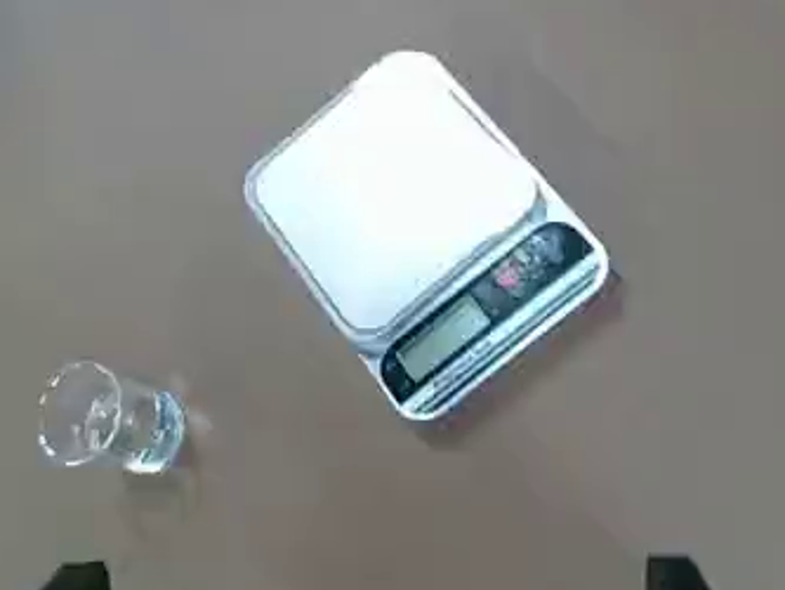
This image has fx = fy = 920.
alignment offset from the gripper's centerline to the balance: 0.001 meters right, 0.017 meters up
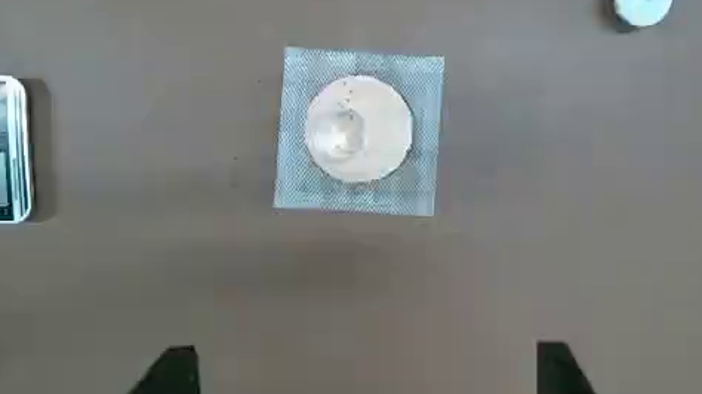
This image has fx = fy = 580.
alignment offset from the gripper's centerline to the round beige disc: 0.027 meters left, 0.035 meters up
